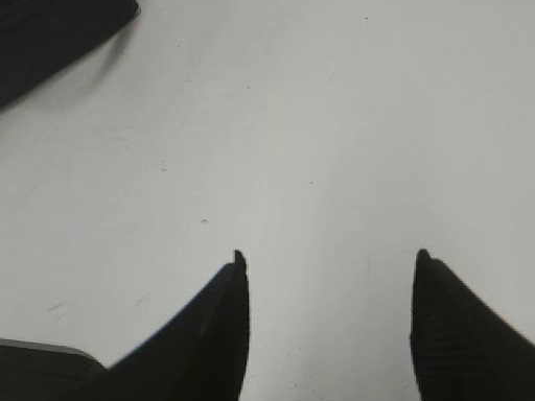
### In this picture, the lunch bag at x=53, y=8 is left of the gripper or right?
Left!

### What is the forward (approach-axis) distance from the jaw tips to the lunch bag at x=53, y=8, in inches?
13.0 in or so.

